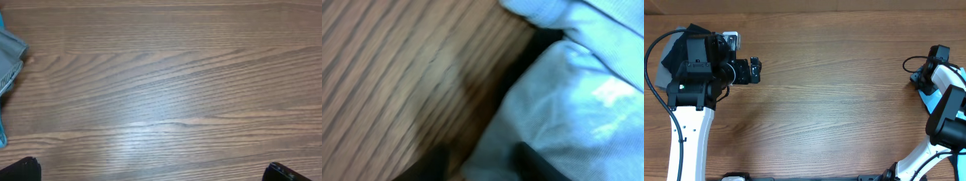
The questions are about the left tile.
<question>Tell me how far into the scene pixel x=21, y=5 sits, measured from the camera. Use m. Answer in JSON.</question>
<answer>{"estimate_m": 0.385}</answer>
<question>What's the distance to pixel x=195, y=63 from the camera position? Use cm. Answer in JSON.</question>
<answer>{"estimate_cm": 42.6}</answer>
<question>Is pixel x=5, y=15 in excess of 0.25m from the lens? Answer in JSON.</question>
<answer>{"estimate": true}</answer>
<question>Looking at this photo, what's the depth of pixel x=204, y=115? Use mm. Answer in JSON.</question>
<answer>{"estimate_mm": 406}</answer>
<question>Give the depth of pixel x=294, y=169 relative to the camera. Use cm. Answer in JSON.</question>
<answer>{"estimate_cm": 41.7}</answer>
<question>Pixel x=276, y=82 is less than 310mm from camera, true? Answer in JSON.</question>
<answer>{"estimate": false}</answer>
